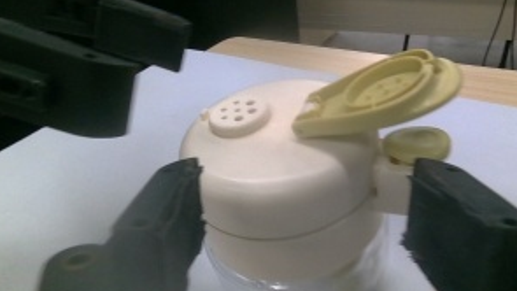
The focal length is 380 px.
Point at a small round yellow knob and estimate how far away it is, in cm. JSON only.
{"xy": [409, 142], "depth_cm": 12.3}
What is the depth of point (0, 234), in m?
0.311
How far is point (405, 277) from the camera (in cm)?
20.8
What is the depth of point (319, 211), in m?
0.124
